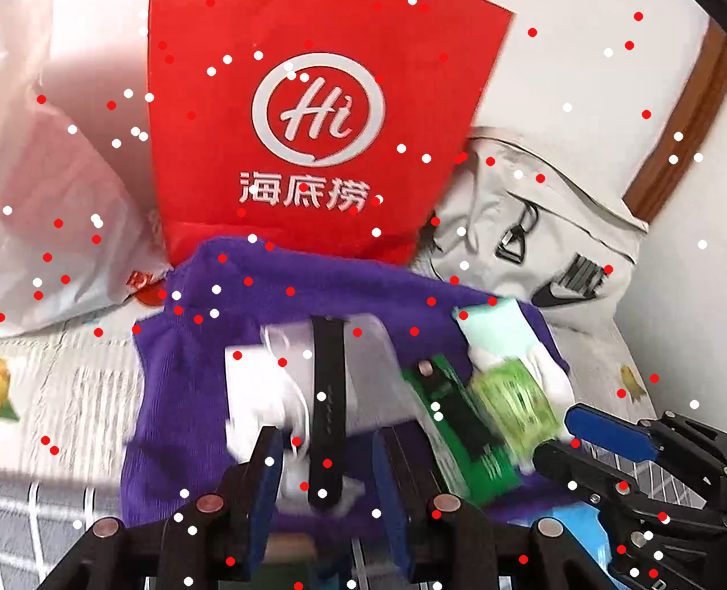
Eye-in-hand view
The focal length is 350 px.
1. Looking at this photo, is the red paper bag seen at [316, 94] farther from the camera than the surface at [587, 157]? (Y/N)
N
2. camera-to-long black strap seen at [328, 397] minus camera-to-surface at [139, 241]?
That's about -1.9 inches.
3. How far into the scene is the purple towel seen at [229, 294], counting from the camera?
The depth is 10.0 inches.
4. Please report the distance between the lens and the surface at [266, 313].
10.6 inches from the camera.
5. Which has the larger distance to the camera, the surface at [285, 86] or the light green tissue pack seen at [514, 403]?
The farther one is the light green tissue pack seen at [514, 403].
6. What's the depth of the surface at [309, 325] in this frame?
9.5 inches from the camera.
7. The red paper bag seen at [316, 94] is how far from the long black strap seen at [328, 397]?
About 7.6 inches.
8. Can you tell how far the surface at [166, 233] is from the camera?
The surface at [166, 233] sits about 10.2 inches away.
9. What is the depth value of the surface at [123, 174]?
Maybe 9.5 inches.
